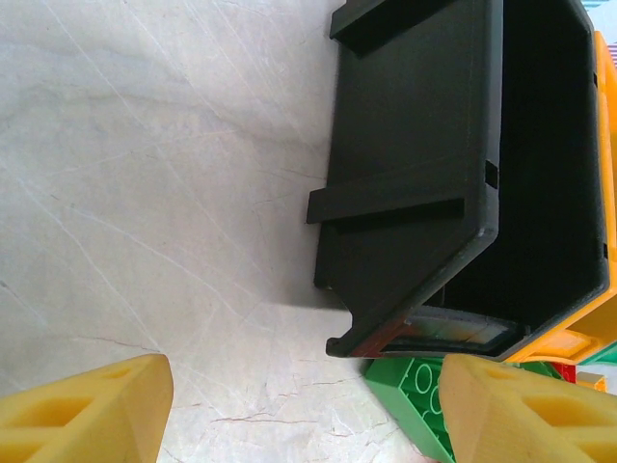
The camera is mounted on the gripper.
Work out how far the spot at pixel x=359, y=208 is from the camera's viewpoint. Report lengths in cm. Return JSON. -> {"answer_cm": 13.5}
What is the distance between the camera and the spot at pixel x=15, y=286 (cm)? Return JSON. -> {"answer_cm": 9.8}
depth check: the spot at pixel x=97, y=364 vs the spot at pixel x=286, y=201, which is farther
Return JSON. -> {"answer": "spot at pixel x=286, y=201"}
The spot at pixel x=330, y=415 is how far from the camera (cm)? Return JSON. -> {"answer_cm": 16.2}
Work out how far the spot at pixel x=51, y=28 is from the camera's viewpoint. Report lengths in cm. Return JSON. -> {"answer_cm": 10.8}
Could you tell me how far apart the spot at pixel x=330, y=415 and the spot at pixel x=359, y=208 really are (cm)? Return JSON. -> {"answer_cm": 9.2}
